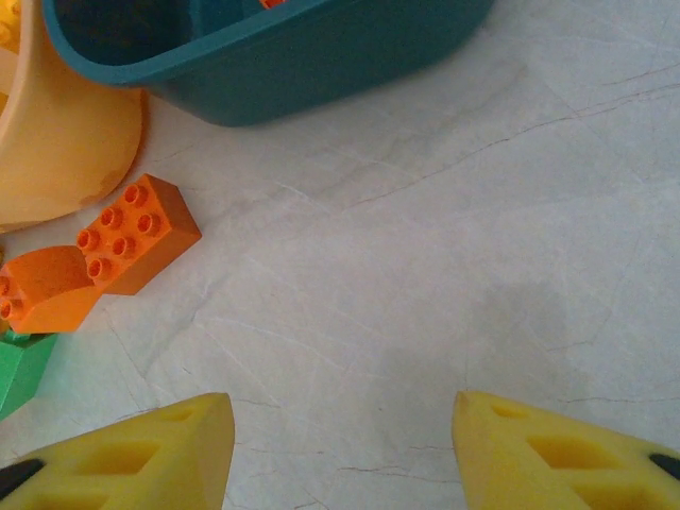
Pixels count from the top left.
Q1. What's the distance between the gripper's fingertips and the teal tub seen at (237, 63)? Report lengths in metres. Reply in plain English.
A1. The gap between the jaw tips and the teal tub seen at (237, 63) is about 0.102 metres.

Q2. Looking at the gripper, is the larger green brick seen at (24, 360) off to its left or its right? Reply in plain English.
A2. To center on the larger green brick seen at (24, 360), the arm must translate left.

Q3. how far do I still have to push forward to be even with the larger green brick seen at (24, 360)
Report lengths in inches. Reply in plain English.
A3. The along-axis distance from the fingertips to the larger green brick seen at (24, 360) works out to 3.2 inches.

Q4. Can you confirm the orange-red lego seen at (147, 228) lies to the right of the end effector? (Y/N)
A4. N.

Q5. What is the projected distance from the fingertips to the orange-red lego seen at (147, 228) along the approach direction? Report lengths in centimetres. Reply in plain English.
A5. Moving straight along its axis, the tool tip reaches the level of the orange-red lego seen at (147, 228) after 9.5 centimetres.

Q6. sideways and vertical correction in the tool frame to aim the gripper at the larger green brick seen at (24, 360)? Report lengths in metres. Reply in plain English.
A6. Aligning the claw with the larger green brick seen at (24, 360) in the gripper's own frame takes 0.144 metres left and 0.054 metres down.

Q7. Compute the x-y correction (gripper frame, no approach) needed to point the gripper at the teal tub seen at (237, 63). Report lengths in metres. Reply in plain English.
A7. The alignment correction needed for the teal tub seen at (237, 63) in the tool frame is 0.031 metres left and 0.069 metres up.

